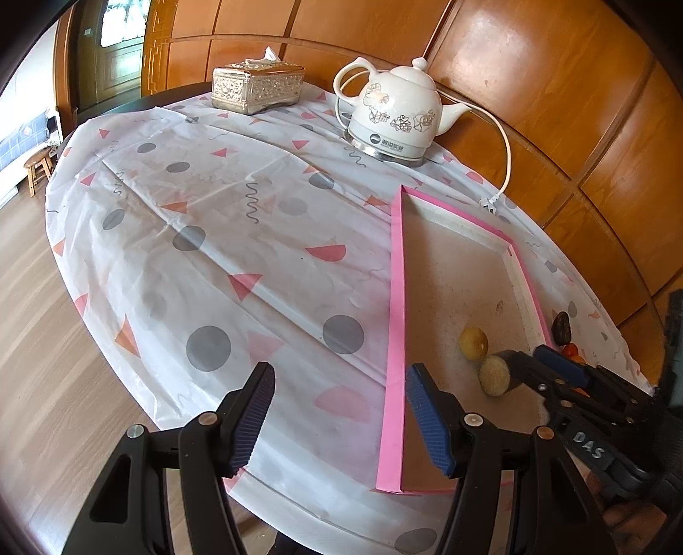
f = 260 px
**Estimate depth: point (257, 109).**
Estimated at 15.4 inches.

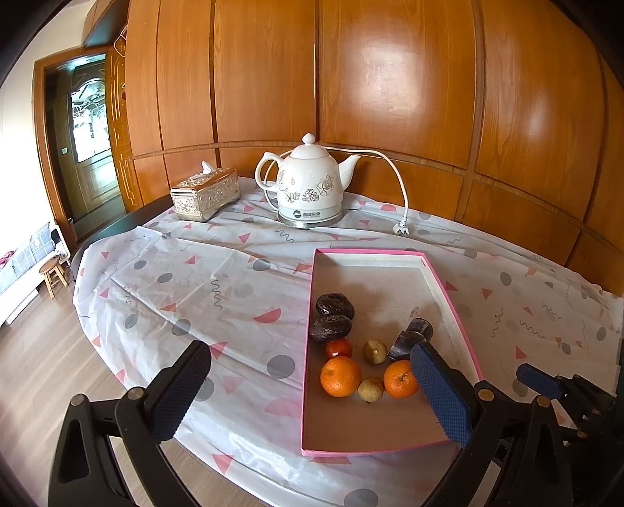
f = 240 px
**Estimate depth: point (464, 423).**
Estimated at 2.2 inches.

